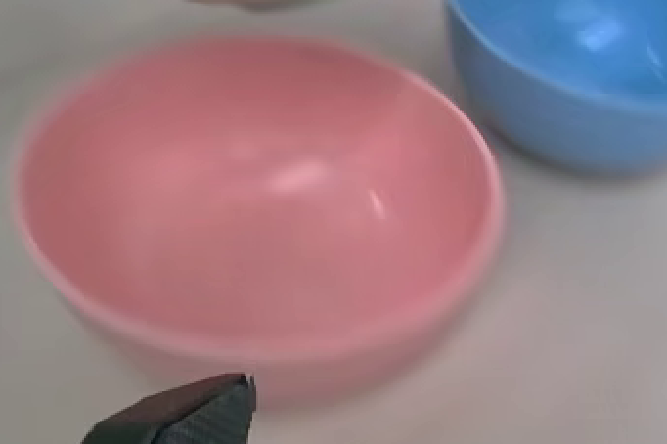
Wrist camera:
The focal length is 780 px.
If the robot was trying to centre the blue bowl at pixel 601,53, did its aim overshoot to the left?
Yes
Which side of the image centre has room free of the blue bowl at pixel 601,53, right or left?
Left
